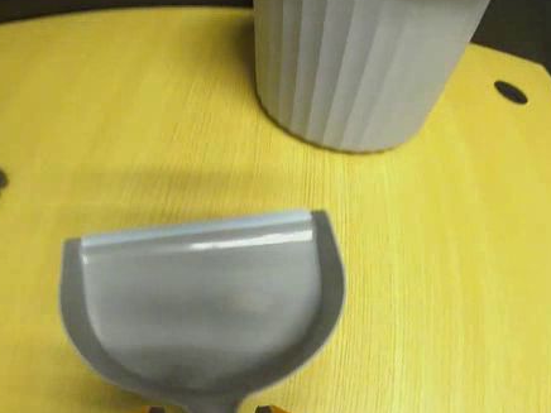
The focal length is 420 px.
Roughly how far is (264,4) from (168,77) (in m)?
0.188

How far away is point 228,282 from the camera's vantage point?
0.867ft

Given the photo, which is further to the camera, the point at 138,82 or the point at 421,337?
the point at 138,82

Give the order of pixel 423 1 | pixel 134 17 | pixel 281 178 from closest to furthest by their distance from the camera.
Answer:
pixel 423 1
pixel 281 178
pixel 134 17

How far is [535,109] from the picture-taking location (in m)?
0.456

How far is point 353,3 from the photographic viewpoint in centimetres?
23.3

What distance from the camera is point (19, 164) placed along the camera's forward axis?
1.110 ft

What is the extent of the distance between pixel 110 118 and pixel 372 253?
11.54 inches

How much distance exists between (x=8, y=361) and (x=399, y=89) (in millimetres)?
370

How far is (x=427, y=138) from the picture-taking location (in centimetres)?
39.0

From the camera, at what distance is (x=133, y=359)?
0.745ft

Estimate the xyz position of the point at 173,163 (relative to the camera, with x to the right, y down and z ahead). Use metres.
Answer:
(-0.088, -0.044, 0.346)

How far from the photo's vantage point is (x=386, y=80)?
0.929 ft

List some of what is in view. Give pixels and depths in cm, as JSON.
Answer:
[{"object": "dustpan", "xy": [202, 310], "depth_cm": 25.2}]

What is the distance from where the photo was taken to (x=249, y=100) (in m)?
0.408

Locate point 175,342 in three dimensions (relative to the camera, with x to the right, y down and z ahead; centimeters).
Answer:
(-6.2, 9.9, 23.8)

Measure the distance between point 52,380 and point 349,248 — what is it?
0.799ft

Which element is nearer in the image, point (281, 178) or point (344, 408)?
point (344, 408)
